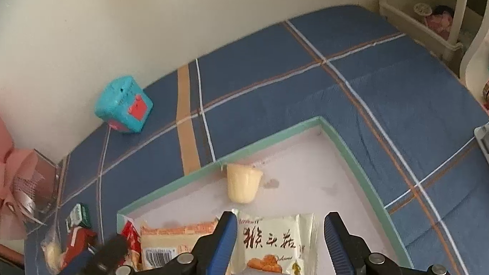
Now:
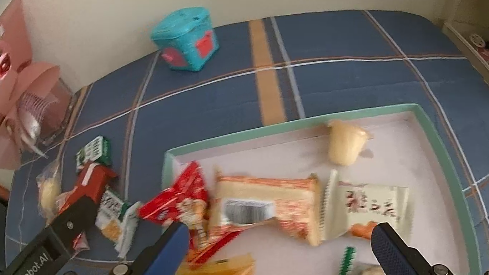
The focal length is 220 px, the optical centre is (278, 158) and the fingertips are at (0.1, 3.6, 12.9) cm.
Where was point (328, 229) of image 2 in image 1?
[235, 264]
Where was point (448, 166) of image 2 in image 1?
[363, 178]
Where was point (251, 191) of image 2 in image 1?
[162, 240]
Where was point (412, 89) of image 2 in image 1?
[328, 96]
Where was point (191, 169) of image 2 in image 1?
[127, 226]
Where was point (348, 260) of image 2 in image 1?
out of view
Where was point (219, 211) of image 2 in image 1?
[144, 258]
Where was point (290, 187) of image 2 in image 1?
[191, 232]
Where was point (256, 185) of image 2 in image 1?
[165, 235]
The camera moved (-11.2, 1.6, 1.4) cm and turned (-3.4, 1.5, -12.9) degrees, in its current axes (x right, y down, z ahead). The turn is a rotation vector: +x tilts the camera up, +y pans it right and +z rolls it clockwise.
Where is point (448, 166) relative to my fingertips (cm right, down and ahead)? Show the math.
In image 1: (363, 178)
Lens distortion: too large to triangulate
Depth by eye ≈ 18.1 cm
Right of the camera ≈ 18.0 cm
Down from the camera ≈ 0.8 cm
From the fingertips = (right, down, depth) - fingertips = (18.0, 0.8, 18.1) - (0.1, 3.6, 12.9) = (17.9, -2.8, 5.2) cm
Between the fingers? no
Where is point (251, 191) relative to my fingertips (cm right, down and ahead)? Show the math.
In image 1: (162, 240)
Lens distortion: too large to triangulate
Depth by eye ≈ 16.6 cm
Right of the camera = (x - centre x) × depth / focal length = (251 - 278) × 16.6 / 220 = -2.0 cm
Down from the camera = (y - centre y) × depth / focal length = (191 - 158) × 16.6 / 220 = 2.5 cm
From the fingertips = (right, down, depth) - fingertips = (-2.0, 2.5, 16.6) - (0.1, 3.6, 12.9) = (-2.1, -1.1, 3.7) cm
Between the fingers? no
